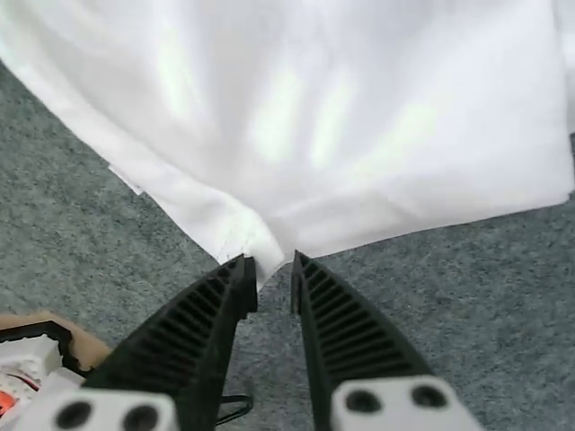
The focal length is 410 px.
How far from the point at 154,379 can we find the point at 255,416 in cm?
21.1

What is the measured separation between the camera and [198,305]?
0.108 metres

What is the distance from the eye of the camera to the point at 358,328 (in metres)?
0.097

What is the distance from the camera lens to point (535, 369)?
212 mm

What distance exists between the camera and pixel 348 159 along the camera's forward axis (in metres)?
0.142

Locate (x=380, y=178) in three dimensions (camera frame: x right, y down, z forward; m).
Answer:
(0.034, -0.011, 0.142)

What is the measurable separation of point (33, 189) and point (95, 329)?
0.094 meters

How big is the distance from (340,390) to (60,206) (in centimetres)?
16.6

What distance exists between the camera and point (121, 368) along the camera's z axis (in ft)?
0.275

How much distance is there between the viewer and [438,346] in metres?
0.212

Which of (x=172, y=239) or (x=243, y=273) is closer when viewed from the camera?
(x=243, y=273)

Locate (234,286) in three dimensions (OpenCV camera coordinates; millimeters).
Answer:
(-14, 22, 118)

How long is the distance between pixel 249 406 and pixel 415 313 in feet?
0.420

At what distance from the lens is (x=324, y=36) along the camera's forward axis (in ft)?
0.410

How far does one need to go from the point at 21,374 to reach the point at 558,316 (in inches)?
11.53

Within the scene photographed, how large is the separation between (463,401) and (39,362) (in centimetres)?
24.4

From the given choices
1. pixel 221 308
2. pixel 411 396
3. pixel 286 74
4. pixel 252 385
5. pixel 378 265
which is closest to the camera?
pixel 411 396

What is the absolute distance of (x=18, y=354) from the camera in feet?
0.779

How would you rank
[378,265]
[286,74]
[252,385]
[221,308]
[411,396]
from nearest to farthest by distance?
1. [411,396]
2. [221,308]
3. [286,74]
4. [378,265]
5. [252,385]

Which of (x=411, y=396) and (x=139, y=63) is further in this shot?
(x=139, y=63)

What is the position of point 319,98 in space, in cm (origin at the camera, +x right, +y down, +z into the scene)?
(1.2, -3.7, 13.4)

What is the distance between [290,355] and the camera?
0.755 feet
